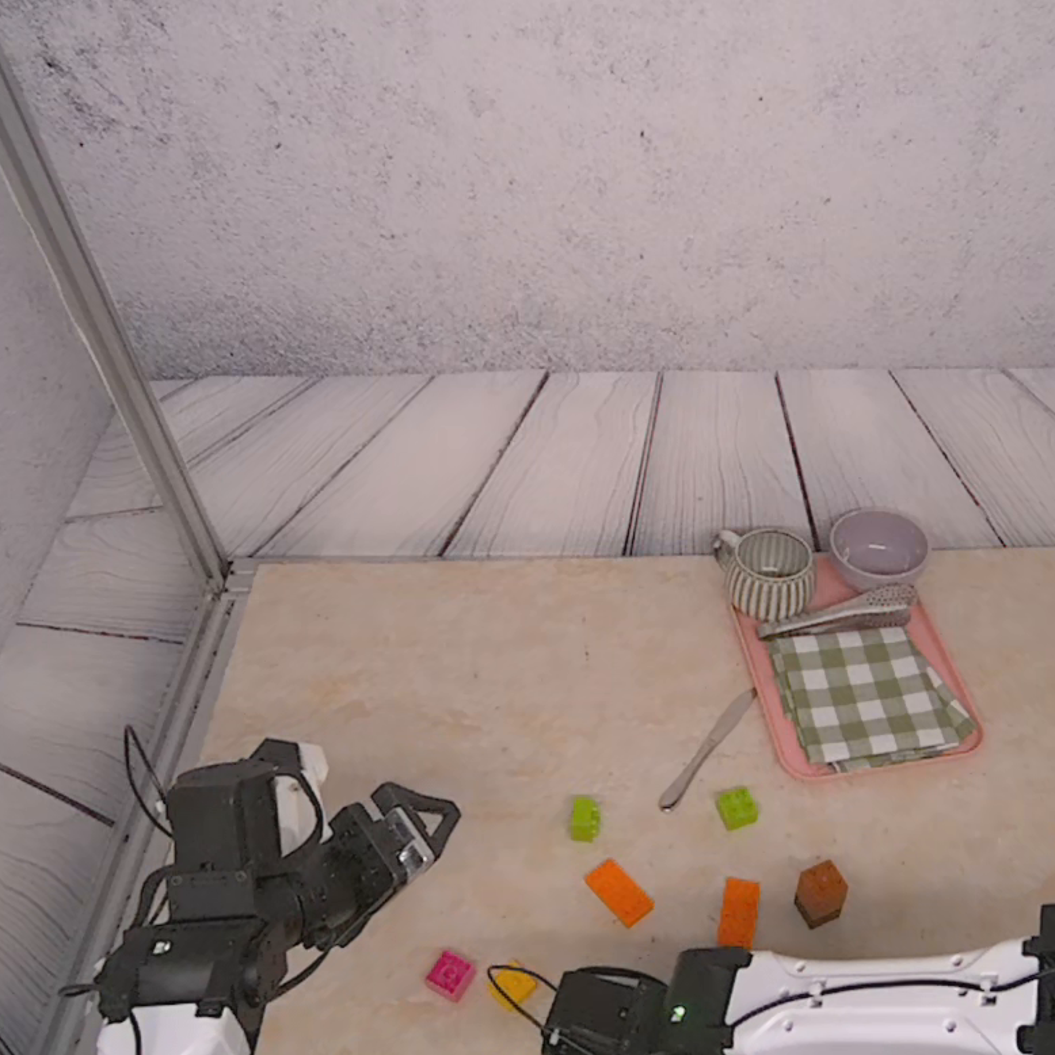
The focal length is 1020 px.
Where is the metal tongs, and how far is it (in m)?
(882, 608), 1.128 m
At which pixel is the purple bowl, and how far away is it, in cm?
(882, 549), 120.4 cm
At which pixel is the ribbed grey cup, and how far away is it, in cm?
(772, 572), 112.9 cm
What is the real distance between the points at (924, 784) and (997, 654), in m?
0.206
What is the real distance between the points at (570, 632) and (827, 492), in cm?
34.5
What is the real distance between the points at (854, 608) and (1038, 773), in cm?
25.6
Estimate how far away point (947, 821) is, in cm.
100.4
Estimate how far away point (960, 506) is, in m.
1.225
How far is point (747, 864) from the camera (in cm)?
97.7
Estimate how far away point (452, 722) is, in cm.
109.2
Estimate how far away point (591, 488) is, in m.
1.194
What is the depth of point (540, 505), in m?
1.207
